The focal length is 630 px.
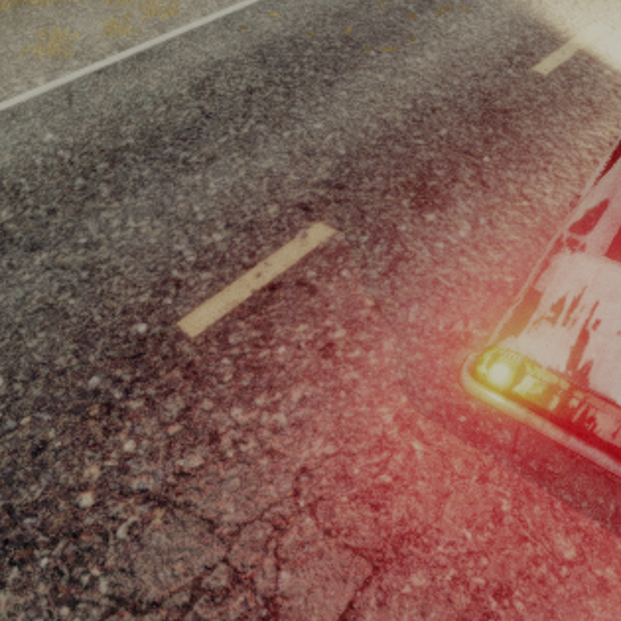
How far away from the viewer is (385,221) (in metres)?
5.12

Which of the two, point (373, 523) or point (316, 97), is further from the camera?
point (316, 97)

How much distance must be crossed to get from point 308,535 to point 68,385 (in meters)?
1.70

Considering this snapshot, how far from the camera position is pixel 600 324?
11.3ft

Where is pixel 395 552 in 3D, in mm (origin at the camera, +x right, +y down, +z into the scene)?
(406, 1239, 3475)

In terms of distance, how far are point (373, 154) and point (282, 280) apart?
5.89 feet

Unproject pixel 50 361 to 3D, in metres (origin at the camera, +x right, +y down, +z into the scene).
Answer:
(-1.70, 0.33, 3.93)

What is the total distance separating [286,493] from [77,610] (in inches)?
47.5

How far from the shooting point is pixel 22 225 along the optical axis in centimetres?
475

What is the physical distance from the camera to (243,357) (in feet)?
13.5

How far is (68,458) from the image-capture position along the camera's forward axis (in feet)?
11.6

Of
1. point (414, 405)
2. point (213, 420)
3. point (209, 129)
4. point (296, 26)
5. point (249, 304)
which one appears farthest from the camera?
point (296, 26)

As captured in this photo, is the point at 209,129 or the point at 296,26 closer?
the point at 209,129

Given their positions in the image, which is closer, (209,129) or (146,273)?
(146,273)

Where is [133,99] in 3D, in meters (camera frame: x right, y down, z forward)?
(-1.84, -2.17, 6.13)

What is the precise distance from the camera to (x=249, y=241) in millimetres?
4829

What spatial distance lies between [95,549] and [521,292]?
2.65 metres

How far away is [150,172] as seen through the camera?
531cm

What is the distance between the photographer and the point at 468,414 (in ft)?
13.3

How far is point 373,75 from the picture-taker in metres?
6.65

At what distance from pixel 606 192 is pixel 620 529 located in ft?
6.00

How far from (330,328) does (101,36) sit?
532cm

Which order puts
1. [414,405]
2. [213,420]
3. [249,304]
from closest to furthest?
[213,420], [414,405], [249,304]
